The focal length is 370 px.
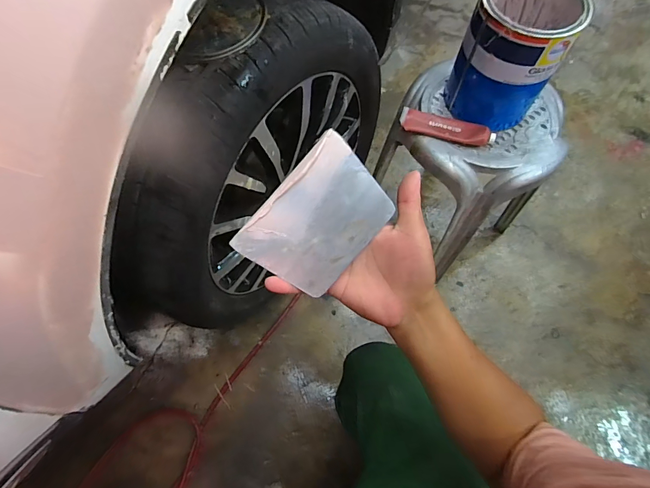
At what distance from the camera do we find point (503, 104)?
2.251ft

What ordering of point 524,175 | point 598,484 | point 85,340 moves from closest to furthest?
point 598,484 → point 85,340 → point 524,175

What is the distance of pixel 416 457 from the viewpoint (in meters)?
0.568

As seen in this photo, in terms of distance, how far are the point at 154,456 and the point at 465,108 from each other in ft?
3.547

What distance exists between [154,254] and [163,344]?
0.550 m

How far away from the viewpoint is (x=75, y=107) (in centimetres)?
26.5

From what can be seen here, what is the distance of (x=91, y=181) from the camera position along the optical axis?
0.303m

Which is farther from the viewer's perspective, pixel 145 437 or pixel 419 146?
pixel 145 437

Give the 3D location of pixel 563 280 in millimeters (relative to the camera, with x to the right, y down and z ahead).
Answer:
(680, 105, 1052)

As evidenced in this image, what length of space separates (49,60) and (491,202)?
720 millimetres

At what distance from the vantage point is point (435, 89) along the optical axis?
75.1cm

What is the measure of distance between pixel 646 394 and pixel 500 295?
1.361ft

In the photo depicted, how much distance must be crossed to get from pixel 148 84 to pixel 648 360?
127.8 cm

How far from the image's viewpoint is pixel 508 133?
2.341ft

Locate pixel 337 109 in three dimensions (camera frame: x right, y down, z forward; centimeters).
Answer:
(2.4, -26.6, 73.2)

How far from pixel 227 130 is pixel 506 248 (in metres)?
0.923

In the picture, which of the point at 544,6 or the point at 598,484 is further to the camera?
the point at 544,6

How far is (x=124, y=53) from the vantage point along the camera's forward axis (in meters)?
0.275

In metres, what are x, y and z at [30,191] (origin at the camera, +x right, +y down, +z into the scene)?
(-0.217, -0.039, 0.272)

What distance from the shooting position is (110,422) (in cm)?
94.1

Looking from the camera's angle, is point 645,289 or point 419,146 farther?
point 645,289

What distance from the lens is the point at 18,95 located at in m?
0.242

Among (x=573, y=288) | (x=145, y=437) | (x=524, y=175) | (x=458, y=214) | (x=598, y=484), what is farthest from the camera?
(x=573, y=288)
